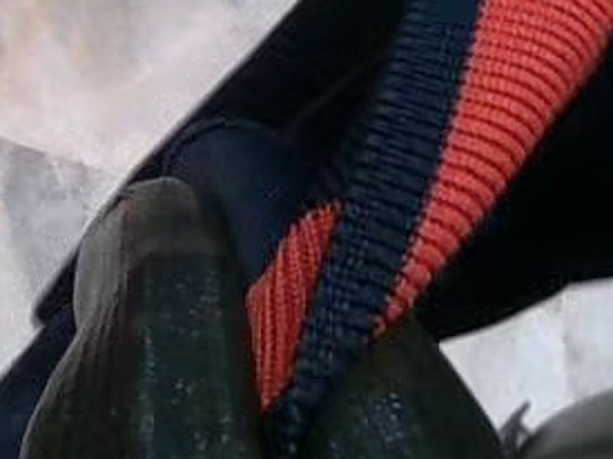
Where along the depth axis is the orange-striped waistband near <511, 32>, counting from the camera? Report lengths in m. 0.075
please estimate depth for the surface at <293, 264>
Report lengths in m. 0.069
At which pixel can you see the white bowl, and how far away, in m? No white bowl visible.
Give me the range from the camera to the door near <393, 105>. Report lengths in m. Not in frame.
